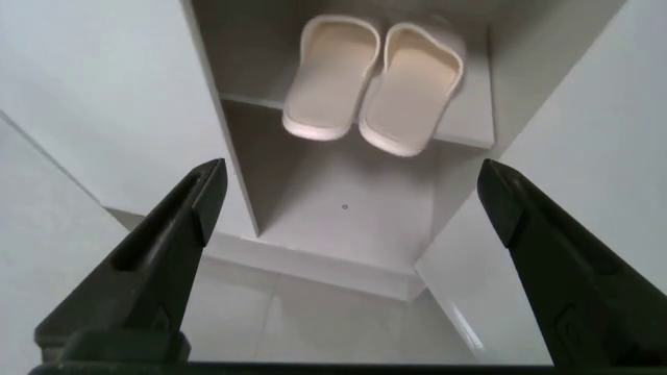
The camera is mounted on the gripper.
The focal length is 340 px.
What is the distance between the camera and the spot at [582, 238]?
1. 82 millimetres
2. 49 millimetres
1.
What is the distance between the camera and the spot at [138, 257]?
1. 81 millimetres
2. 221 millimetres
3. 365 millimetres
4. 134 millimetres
1.
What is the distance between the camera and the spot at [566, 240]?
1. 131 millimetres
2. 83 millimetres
2.
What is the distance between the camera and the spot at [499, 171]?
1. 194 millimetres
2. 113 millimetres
2.
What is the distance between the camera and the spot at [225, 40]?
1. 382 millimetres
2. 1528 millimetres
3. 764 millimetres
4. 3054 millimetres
1.
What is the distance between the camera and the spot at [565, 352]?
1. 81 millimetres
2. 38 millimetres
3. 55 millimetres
1.
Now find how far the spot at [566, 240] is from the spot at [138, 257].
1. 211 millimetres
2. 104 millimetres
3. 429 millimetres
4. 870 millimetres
2.
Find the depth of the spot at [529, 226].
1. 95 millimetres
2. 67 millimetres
1.
